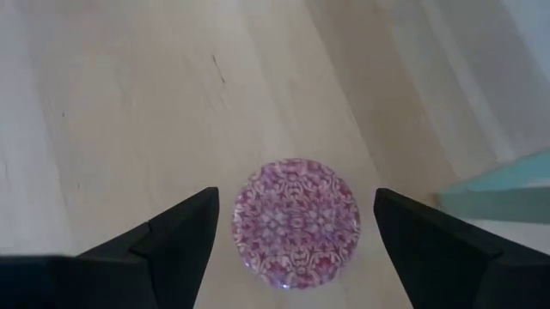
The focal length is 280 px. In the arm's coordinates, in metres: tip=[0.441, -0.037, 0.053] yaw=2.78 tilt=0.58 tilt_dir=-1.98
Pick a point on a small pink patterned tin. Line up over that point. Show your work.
Small pink patterned tin: at (295, 221)
Spot straight below the gripper: (294, 202)
Error right in the image ≈ 0.000 m
Error up in the image ≈ -0.009 m
Image right, in the arm's axes = (cos(yaw), sin(yaw)) = (cos(2.78), sin(2.78)) = (-0.935, 0.354)
Image up, in the arm's axes = (-sin(yaw), cos(yaw)) = (-0.354, -0.935)
Move = error right × image right + error up × image up = 0.000 × (-0.935, 0.354) + (-0.009) × (-0.354, -0.935) = (0.003, 0.008) m
New position = tip + move = (0.441, -0.037) + (0.003, 0.008) = (0.444, -0.029) m
Distance to move = √(0.003² + 0.008²) = 0.009 m
Lined up before the move (within 0.02 m)? 0.009 < 0.02, so yes
